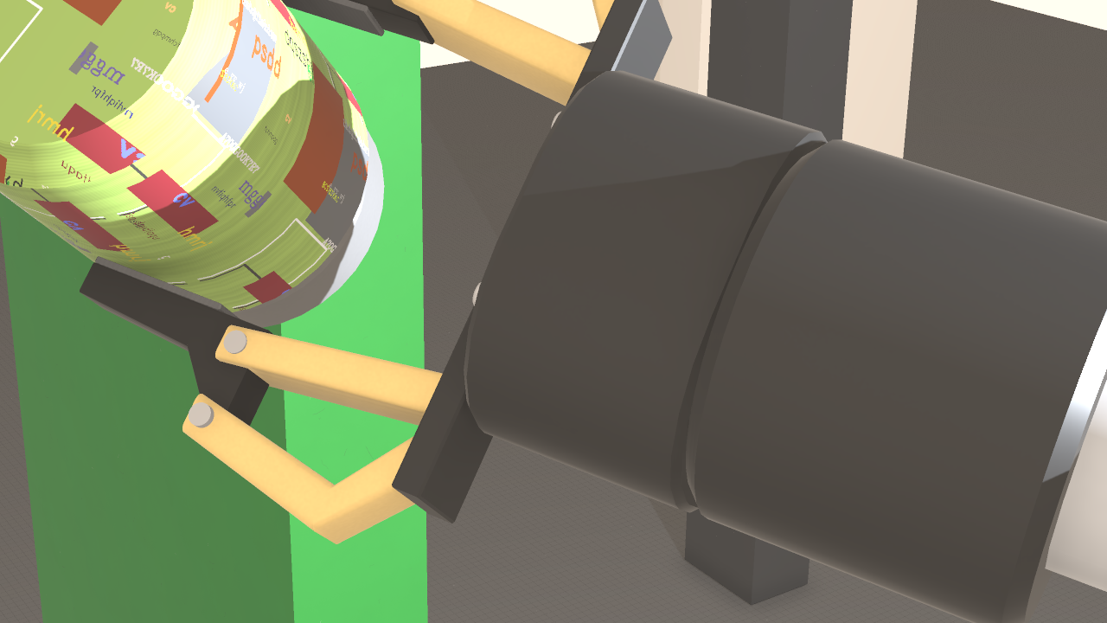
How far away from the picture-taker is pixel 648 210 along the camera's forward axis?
0.312 meters

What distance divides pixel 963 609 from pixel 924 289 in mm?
55

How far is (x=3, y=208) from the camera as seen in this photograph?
5.450 feet

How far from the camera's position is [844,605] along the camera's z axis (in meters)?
2.587

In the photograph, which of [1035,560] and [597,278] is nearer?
[1035,560]

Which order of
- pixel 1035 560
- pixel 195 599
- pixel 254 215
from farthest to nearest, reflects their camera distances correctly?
pixel 195 599 > pixel 254 215 > pixel 1035 560

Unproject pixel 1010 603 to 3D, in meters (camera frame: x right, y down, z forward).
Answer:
(0.073, 0.046, 0.293)

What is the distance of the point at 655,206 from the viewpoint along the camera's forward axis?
0.311m

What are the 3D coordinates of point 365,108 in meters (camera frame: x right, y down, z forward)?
(-0.121, -0.131, 1.186)

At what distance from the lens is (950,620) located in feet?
8.377

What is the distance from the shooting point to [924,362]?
0.285m

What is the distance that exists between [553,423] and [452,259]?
3.518 meters

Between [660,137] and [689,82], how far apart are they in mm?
3106

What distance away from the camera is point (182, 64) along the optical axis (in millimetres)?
322

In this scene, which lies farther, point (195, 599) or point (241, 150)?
point (195, 599)

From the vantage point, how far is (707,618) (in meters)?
2.550

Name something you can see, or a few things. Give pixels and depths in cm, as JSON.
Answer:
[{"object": "jar", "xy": [189, 146], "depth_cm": 32.9}]

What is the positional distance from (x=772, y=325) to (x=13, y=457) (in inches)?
111.56
